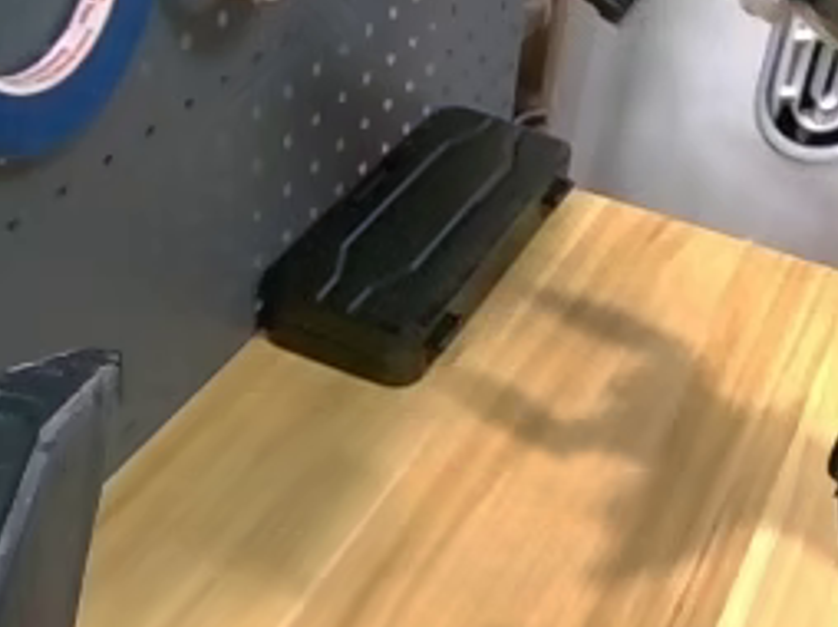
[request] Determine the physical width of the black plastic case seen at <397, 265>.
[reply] 7.8 cm
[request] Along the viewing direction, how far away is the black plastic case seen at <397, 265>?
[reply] 57.0 cm
